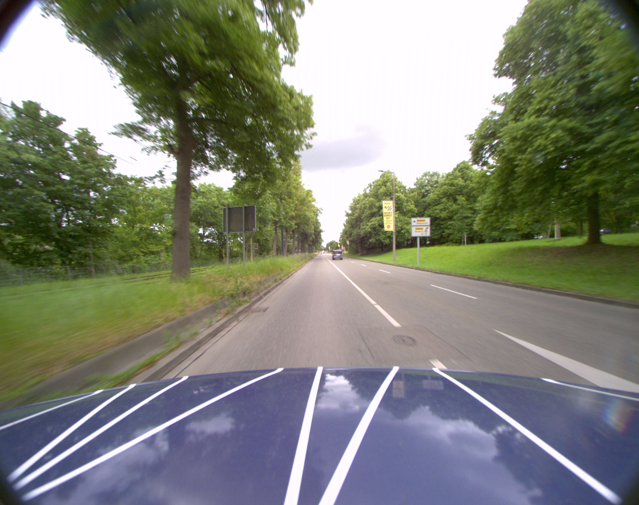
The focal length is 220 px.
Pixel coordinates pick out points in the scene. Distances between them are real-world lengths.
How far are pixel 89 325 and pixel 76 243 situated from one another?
812 inches

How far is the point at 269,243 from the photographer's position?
74455 mm

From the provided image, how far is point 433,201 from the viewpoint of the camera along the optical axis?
49.3 metres

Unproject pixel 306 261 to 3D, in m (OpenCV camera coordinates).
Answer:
(-2.00, 0.96, 31.66)

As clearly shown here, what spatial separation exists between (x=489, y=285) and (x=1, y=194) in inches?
1097

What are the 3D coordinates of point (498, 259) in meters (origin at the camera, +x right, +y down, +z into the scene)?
(11.92, 0.32, 15.04)

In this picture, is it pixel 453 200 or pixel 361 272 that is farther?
pixel 453 200

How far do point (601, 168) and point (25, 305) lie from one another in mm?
17010

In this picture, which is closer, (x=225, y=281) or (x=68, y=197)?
(x=225, y=281)

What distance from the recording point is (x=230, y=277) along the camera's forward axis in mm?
8824

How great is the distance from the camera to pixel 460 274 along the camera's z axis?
13.0 m

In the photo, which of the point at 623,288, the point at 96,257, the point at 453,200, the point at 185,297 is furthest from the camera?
the point at 453,200

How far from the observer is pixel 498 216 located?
14.6 m

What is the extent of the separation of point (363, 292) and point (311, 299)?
2.01 metres

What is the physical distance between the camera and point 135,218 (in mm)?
26709

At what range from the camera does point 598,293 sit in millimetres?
6741

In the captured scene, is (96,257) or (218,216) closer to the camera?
(96,257)

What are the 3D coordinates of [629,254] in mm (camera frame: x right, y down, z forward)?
(13445, -11, 9767)

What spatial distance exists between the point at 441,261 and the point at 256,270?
16426 mm

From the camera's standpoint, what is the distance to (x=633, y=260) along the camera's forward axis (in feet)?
30.3

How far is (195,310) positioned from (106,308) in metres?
1.71

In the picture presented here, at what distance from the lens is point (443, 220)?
47777 millimetres

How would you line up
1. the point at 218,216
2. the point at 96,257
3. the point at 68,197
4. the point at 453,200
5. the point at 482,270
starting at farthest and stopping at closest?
the point at 453,200, the point at 218,216, the point at 96,257, the point at 68,197, the point at 482,270
